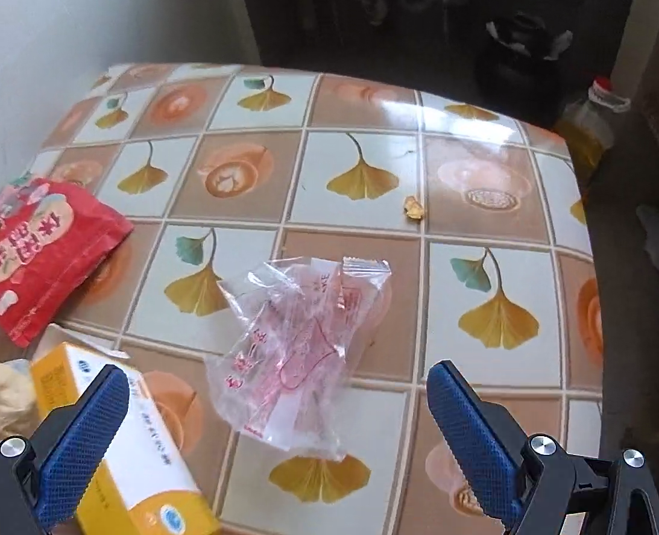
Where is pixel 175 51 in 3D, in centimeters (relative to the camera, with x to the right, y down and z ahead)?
(-31.7, -47.0, 65.0)

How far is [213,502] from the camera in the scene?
17.1 centimetres

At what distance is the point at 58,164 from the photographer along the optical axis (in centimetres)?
32.2

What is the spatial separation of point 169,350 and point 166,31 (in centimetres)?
70.3

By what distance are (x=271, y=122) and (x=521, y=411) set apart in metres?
0.296

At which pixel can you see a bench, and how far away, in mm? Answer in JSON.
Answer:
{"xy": [366, 159], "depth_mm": 279}

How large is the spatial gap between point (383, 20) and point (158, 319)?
1293mm

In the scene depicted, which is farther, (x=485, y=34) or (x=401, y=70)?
(x=401, y=70)

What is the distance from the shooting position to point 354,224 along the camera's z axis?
0.252 m

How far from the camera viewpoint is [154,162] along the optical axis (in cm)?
30.4

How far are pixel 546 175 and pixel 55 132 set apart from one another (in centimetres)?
54.6

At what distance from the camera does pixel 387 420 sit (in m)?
0.190

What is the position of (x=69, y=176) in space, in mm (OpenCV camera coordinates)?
(-268, -97, 310)

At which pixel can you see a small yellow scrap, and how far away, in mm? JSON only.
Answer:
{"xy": [413, 208], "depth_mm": 252}

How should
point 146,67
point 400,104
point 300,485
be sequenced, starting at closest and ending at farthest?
point 300,485 → point 400,104 → point 146,67

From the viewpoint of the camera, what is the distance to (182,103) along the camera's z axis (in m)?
0.343

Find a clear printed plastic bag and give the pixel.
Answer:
(299, 340)

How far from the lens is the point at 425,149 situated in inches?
11.03

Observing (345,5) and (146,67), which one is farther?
(345,5)

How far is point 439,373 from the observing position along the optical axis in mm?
104
